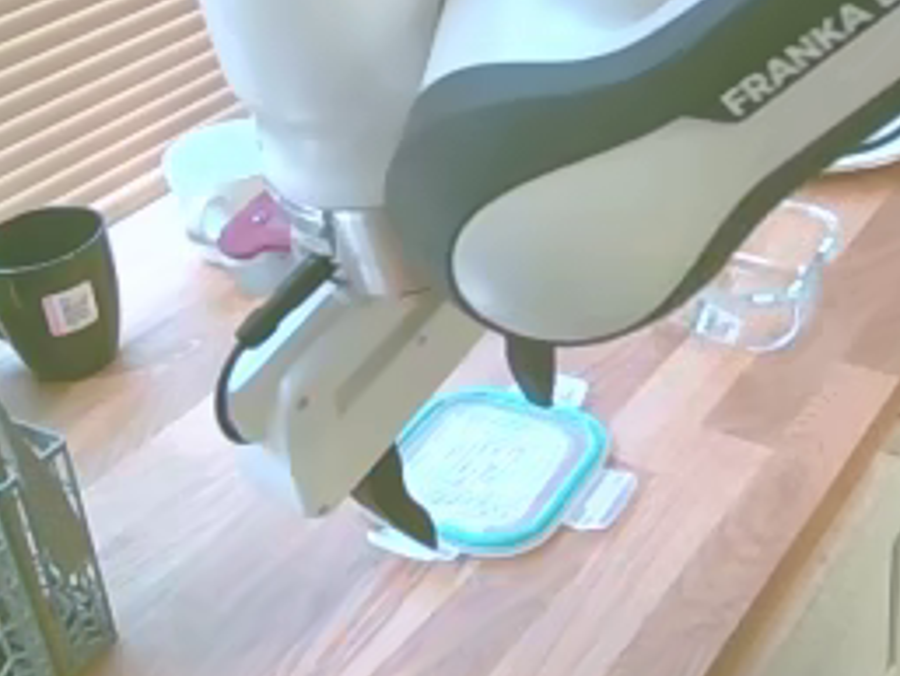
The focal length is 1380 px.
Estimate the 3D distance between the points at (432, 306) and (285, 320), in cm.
7.1
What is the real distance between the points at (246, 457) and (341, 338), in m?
0.066
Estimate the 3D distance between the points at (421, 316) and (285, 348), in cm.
6.7
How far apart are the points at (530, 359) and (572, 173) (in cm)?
31.1
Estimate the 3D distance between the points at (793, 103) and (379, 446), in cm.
29.5
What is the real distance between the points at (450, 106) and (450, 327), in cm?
21.5
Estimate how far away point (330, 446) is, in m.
0.537
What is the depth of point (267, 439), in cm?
51.8
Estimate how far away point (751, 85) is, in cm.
35.8
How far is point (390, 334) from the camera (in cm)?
55.1
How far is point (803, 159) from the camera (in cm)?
37.4
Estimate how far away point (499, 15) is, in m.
0.410
